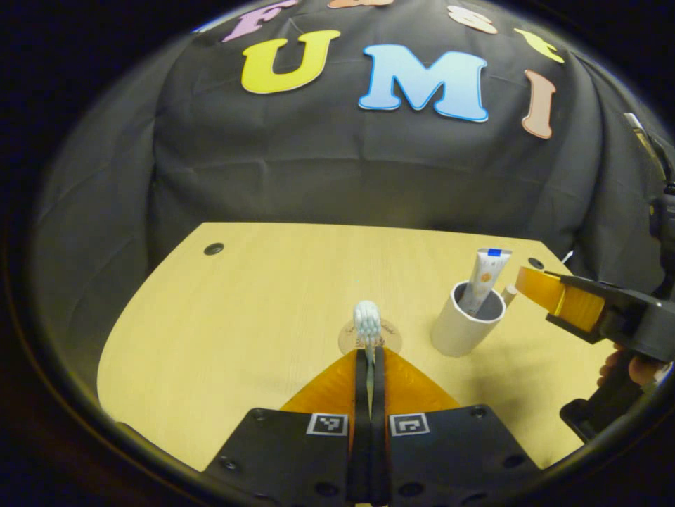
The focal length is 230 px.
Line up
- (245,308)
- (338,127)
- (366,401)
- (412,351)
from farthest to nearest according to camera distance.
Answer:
(338,127)
(245,308)
(412,351)
(366,401)

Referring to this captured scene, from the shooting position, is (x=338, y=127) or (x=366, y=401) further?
(x=338, y=127)

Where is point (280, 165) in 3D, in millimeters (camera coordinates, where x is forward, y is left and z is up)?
(662, 193, 320)

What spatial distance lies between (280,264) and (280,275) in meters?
0.04

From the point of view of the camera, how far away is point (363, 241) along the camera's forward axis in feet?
1.97

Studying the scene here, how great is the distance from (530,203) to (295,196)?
871 millimetres

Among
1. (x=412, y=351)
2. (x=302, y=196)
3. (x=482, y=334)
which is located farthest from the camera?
(x=302, y=196)

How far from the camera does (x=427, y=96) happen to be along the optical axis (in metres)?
0.49

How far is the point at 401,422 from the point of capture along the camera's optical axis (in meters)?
0.06

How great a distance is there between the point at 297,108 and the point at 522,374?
0.92 meters

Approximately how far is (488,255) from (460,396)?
23.8 centimetres

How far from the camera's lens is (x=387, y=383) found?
0.312 ft

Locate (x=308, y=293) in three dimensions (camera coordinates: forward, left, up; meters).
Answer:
(0.429, 0.058, -0.088)

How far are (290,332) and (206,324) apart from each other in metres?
0.17

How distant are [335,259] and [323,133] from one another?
0.44m

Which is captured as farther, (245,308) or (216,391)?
(245,308)

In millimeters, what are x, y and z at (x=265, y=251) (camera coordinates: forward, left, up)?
(552, 184, 6)

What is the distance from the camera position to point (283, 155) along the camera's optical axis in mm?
643

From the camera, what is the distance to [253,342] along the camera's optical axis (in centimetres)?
33.0

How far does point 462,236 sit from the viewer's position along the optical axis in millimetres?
631

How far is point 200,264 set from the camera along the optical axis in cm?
50.4

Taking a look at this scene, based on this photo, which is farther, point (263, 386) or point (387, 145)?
point (387, 145)

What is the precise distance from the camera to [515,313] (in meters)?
0.35
